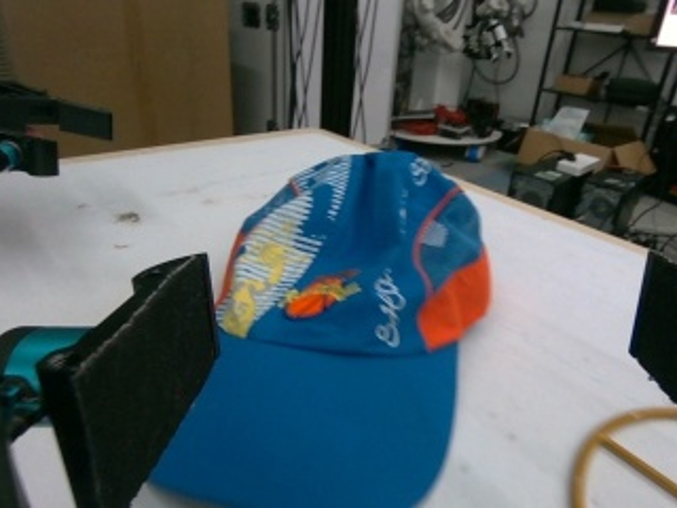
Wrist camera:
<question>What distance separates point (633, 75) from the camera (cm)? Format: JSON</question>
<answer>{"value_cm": 270}</answer>
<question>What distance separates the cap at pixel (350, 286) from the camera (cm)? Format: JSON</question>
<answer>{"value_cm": 22}</answer>
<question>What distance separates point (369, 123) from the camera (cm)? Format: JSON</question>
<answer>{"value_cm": 253}</answer>
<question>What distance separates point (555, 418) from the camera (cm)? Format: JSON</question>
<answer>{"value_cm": 23}</answer>
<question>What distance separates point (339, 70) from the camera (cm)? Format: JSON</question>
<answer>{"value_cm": 142}</answer>
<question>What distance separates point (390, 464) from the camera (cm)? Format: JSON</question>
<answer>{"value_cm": 19}</answer>
